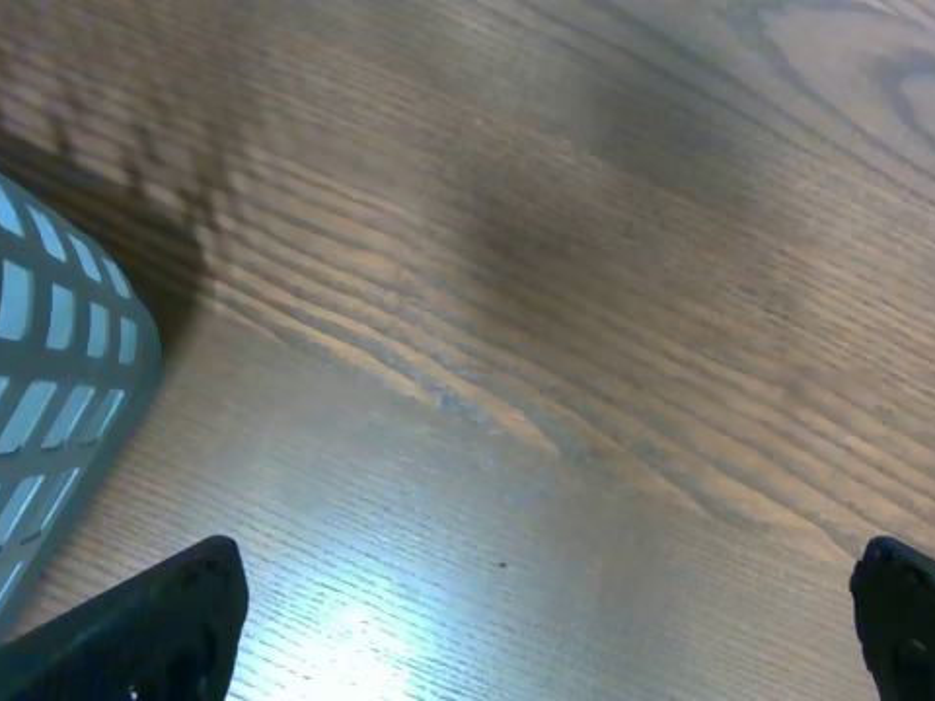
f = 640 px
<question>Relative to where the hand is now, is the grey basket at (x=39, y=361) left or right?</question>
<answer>Left</answer>
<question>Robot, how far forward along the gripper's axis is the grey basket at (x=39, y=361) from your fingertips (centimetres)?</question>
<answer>Approx. 9.4 cm</answer>
